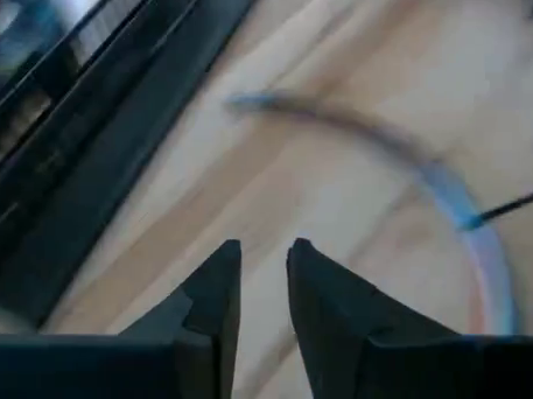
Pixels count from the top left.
<question>Determine whether the matt black slotted plastic strip seen at (40, 270) is within 300 mm of the end-effector fingertips.</question>
<answer>yes</answer>
